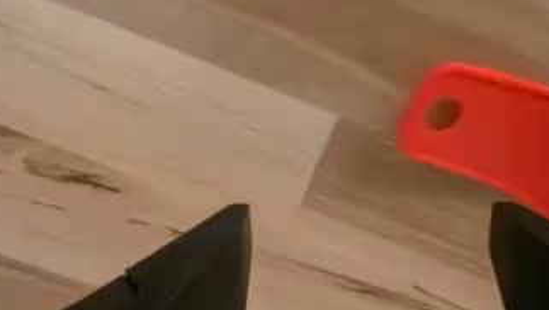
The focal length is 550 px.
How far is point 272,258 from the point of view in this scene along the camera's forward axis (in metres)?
0.184

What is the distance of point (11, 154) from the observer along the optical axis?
0.183 meters

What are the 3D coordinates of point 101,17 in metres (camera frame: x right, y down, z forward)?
(-0.049, -0.039, 0.161)

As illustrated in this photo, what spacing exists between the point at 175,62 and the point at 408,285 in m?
0.102

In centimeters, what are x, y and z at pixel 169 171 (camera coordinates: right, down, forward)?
(-3.2, 0.5, 17.7)

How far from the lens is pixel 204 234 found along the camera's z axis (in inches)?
3.59

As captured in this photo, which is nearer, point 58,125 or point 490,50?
point 490,50

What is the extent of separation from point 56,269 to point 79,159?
0.146ft

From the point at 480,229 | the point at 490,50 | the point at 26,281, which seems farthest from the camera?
the point at 26,281

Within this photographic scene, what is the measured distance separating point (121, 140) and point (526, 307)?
0.127 meters

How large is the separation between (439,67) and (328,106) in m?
0.033

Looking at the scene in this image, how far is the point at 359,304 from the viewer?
0.186 m

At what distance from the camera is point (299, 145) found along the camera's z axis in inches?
6.57

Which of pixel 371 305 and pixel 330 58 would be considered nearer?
pixel 330 58

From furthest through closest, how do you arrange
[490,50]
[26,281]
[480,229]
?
[26,281] → [480,229] → [490,50]

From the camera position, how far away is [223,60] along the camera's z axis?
16.0cm

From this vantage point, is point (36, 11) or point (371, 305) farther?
point (371, 305)

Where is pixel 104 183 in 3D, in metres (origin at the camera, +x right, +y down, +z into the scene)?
(-0.054, 0.009, 0.182)

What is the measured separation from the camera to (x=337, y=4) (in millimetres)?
149

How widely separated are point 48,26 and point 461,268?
0.146 meters

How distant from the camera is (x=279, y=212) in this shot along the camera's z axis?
6.97 inches

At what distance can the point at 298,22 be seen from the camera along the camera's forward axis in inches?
6.01
